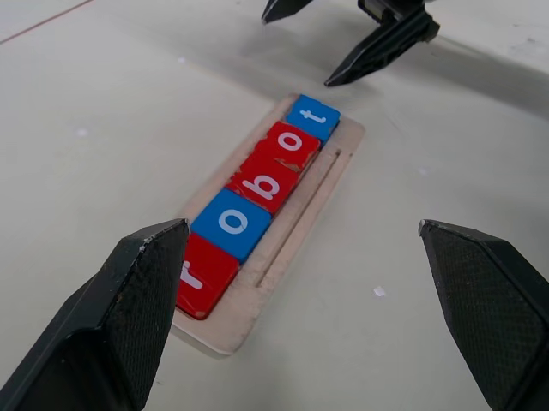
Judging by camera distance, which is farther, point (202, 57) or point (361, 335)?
point (202, 57)

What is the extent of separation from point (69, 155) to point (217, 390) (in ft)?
0.50

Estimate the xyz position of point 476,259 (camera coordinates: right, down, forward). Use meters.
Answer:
(0.044, 0.012, 0.073)

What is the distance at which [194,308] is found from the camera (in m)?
0.15

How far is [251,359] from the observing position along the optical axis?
0.14m

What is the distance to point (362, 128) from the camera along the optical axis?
23.1 cm

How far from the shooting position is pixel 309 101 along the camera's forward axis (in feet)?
0.77

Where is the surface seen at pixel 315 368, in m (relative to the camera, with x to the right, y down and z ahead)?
(0.018, 0.070, 0.146)

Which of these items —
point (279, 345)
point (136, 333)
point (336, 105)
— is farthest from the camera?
point (336, 105)

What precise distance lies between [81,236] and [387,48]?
8.71 inches

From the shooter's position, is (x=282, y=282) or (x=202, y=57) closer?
(x=282, y=282)

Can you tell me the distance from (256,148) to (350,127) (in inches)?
2.78

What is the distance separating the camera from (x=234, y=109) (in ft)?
0.77

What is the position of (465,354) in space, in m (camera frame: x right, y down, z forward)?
(0.045, 0.035, 0.079)

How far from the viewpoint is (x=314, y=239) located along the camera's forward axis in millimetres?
183

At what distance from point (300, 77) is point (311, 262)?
15.4 cm

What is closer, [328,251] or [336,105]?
[328,251]

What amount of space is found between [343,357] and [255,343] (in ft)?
0.13

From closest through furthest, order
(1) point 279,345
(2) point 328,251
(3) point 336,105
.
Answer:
(1) point 279,345 < (2) point 328,251 < (3) point 336,105

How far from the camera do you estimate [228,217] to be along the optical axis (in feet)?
0.57

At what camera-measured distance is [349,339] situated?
155mm

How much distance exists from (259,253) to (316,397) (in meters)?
0.07

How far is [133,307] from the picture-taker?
0.212 feet
